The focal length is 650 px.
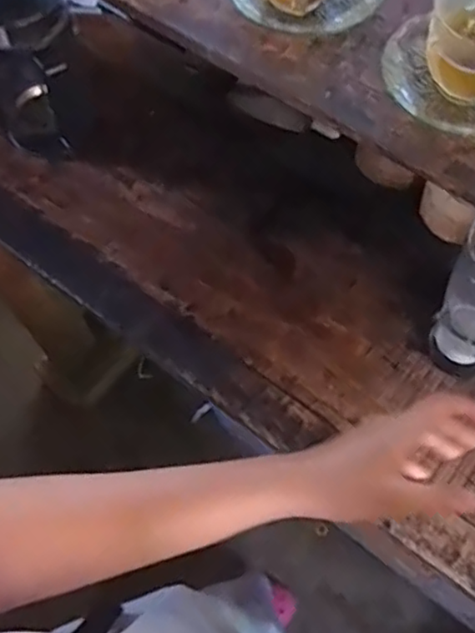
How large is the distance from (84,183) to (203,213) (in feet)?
0.407

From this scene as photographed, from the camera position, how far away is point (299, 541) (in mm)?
1314

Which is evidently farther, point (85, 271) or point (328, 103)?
point (85, 271)

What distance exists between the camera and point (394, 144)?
500 mm

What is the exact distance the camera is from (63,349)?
136.1 centimetres

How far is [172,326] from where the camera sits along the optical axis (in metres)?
0.593

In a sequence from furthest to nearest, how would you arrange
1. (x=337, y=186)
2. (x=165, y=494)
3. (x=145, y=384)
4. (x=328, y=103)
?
(x=145, y=384), (x=337, y=186), (x=328, y=103), (x=165, y=494)

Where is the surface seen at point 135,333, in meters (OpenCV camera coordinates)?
(-0.090, 0.014, 0.591)

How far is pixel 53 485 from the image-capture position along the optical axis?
0.394 metres

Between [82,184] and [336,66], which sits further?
[82,184]

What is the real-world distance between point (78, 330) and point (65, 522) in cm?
98.2

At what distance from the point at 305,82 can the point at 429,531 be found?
1.230 ft

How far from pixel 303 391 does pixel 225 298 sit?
0.113 meters

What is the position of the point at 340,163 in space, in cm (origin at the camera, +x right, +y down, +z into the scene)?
(10.9, -16.2, 67.4)

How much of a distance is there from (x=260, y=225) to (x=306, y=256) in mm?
56

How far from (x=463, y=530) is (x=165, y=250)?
1.188 feet

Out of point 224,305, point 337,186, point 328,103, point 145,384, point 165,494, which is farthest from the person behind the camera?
point 145,384

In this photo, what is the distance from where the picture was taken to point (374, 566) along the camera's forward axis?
52.22 inches

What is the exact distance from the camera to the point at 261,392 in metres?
0.556

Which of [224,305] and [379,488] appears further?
[224,305]

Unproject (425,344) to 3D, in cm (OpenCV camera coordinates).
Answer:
(16.8, 2.4, 57.1)

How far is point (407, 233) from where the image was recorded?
0.619 metres

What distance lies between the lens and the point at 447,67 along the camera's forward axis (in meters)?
0.479
